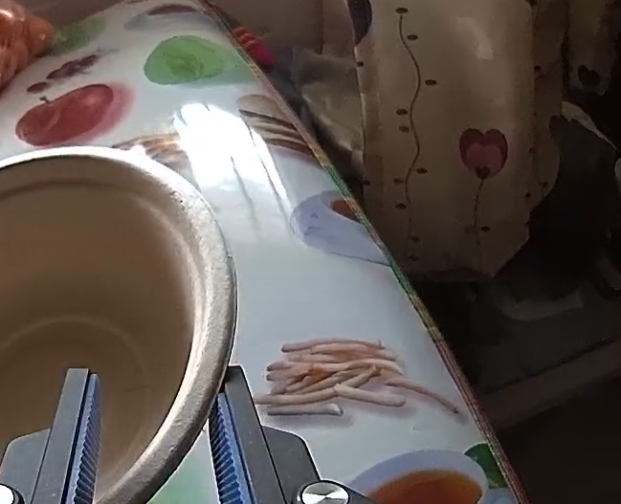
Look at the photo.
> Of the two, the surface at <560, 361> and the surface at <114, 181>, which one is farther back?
surface at <560, 361>
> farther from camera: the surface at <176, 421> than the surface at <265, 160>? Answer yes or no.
no
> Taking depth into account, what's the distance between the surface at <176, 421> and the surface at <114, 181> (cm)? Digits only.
8.5
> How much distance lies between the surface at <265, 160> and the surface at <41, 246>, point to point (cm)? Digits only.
18.9
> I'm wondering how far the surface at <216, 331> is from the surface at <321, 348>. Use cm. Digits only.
13.1
